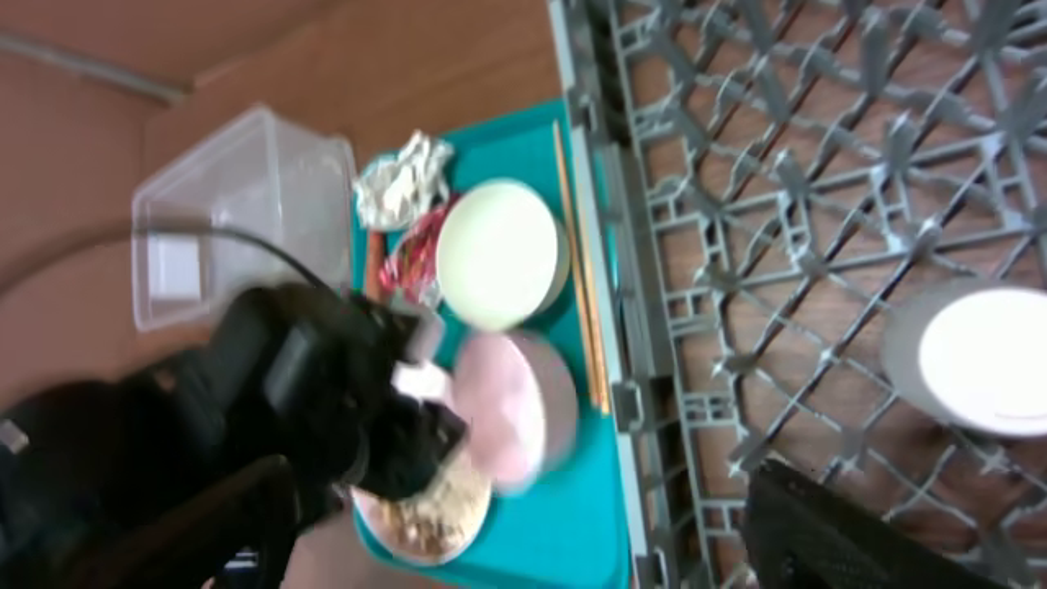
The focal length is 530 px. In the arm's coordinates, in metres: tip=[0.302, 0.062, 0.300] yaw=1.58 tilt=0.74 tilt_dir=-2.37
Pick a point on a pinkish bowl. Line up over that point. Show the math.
Pinkish bowl: at (514, 395)
Spot straight below the gripper: (763, 376)
Gap right in the image: about -0.169 m
Gap up in the image: about -0.019 m
Image right, in the arm's axes = (cos(yaw), sin(yaw)) = (cos(1.58), sin(1.58)) = (-0.009, 1.000)
Image up, in the arm's axes = (-sin(yaw), cos(yaw)) = (-1.000, -0.009)
Move = gap right * image right + gap up * image up = -0.169 * (-0.009, 1.000) + (-0.019) * (-1.000, -0.009) = (0.021, -0.169) m
Target = tip + move = (0.302, 0.062) + (0.021, -0.169) = (0.323, -0.107) m
Length of the move = sqrt(0.021^2 + (-0.169)^2) = 0.170 m
Already lined up (within 0.02 m)? 0.170 >= 0.02, so no
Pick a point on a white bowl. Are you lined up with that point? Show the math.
White bowl: at (503, 260)
Spot straight below the gripper: (763, 376)
Gap right in the image: about -0.185 m
Gap up in the image: about 0.085 m
Image right, in the arm's axes = (cos(yaw), sin(yaw)) = (cos(1.58), sin(1.58)) = (-0.009, 1.000)
Image up, in the arm's axes = (-sin(yaw), cos(yaw)) = (-1.000, -0.009)
Move = gap right * image right + gap up * image up = -0.185 * (-0.009, 1.000) + 0.085 * (-1.000, -0.009) = (-0.083, -0.186) m
Target = tip + move = (0.302, 0.062) + (-0.083, -0.186) = (0.219, -0.124) m
Length of the move = sqrt((-0.083)^2 + (-0.186)^2) = 0.204 m
Lined up (within 0.02 m)? 0.204 >= 0.02, so no
